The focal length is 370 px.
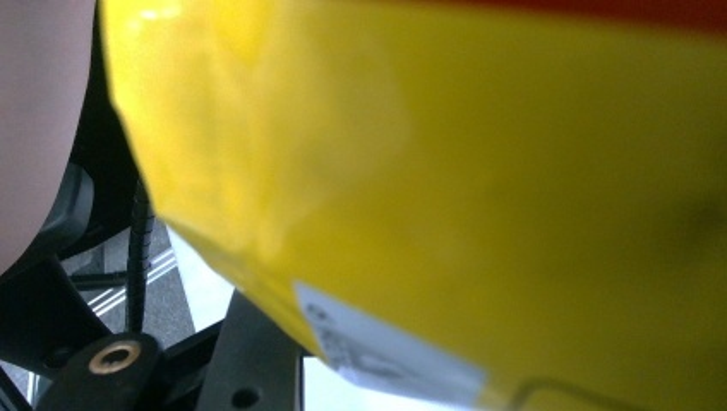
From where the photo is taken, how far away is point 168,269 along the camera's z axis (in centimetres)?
121.9
